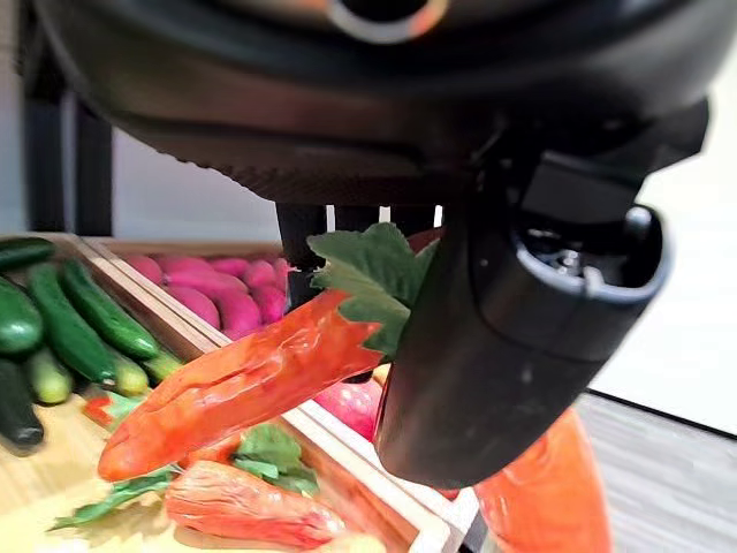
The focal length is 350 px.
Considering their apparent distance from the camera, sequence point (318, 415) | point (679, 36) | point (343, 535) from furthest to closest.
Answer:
point (318, 415) → point (343, 535) → point (679, 36)

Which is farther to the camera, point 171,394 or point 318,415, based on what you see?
point 318,415

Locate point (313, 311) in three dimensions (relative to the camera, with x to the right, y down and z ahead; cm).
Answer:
(-1.9, 0.6, 9.5)

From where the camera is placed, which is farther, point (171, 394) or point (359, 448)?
point (359, 448)

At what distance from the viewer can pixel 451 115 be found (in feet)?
0.17

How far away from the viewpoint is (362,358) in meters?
0.09

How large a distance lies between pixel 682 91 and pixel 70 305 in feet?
1.56

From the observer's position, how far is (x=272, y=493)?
0.793 ft

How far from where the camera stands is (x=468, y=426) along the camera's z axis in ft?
0.25

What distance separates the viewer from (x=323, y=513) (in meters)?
0.24

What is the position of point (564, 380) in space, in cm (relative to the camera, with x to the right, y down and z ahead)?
(3.3, 1.7, 6.5)

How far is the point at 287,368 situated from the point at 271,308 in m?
0.43

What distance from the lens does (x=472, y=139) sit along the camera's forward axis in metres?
0.06

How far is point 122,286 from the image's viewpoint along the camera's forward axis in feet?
1.35

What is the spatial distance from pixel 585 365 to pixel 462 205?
1.43 inches

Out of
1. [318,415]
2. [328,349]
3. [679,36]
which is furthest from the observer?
[318,415]

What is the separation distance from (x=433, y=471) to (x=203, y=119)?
9.0cm

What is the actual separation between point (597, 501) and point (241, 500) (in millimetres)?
218

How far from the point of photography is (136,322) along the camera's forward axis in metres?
0.39

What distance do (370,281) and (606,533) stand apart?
0.11 m

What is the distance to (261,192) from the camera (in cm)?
7.8

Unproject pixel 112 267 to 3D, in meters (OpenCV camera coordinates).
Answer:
(-0.342, -0.028, 0.441)

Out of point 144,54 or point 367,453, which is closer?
point 144,54
